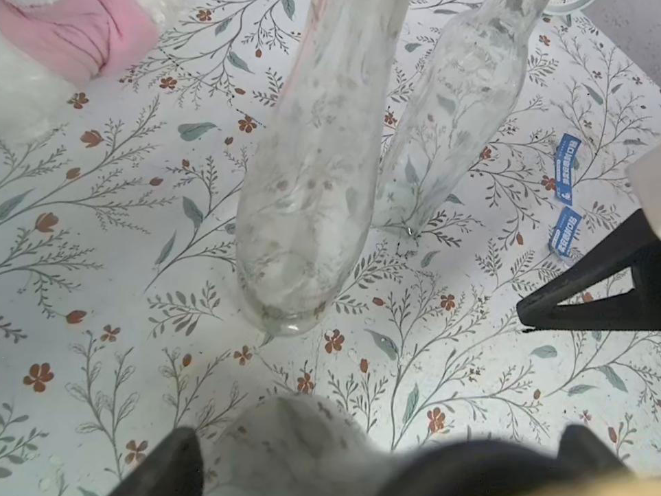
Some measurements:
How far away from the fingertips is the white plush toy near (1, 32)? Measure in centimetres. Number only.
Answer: 35.4
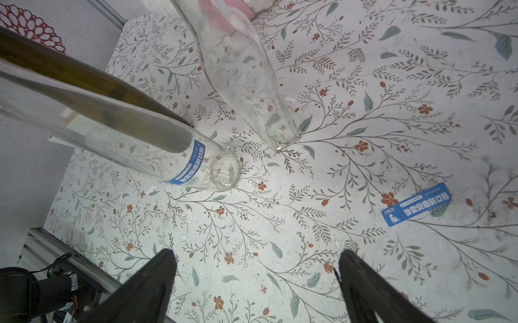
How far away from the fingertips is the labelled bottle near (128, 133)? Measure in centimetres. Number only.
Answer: 16.6
